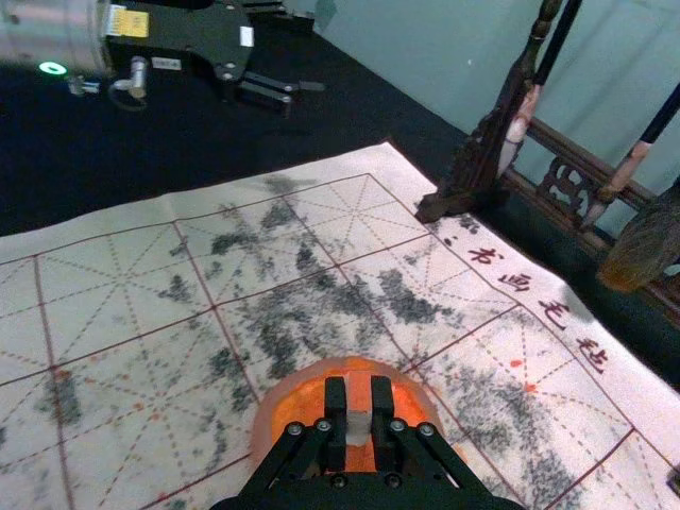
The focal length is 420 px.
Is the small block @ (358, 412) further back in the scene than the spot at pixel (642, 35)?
no
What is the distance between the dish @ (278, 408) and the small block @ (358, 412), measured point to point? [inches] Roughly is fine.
3
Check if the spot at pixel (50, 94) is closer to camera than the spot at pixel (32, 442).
no
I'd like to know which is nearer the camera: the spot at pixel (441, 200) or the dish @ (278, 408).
dish @ (278, 408)
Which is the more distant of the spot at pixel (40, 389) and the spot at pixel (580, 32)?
spot at pixel (580, 32)
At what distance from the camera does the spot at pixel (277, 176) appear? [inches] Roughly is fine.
16
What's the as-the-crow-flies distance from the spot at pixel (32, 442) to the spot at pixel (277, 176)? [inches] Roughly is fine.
11
